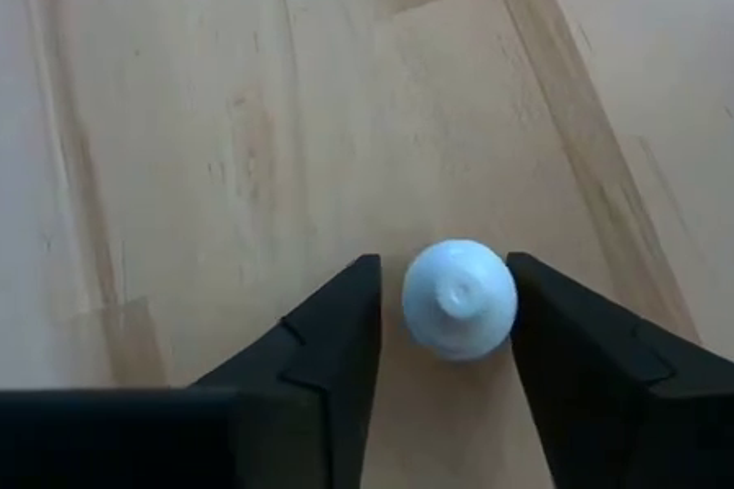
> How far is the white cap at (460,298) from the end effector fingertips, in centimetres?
2.8 centimetres.
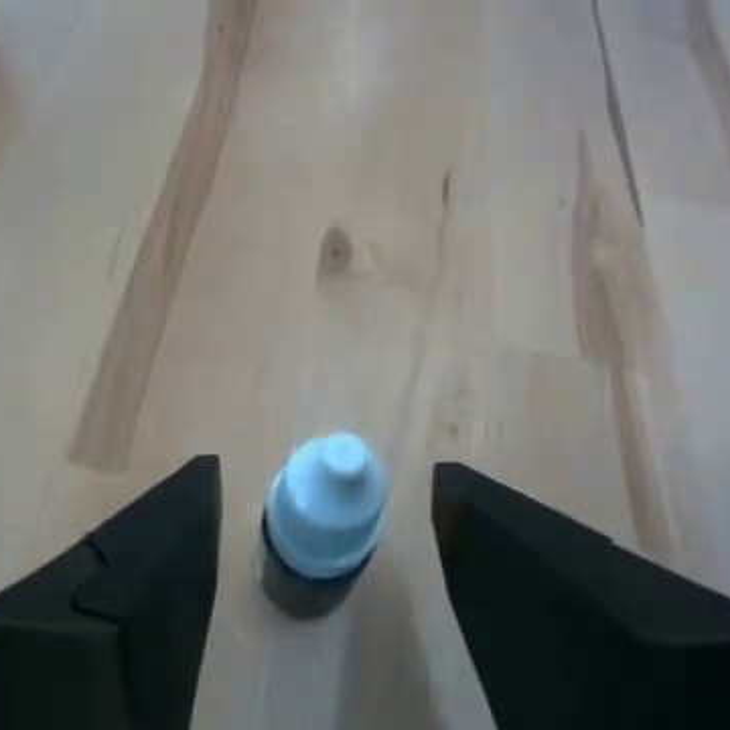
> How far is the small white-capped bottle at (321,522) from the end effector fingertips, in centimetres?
1.0 centimetres.
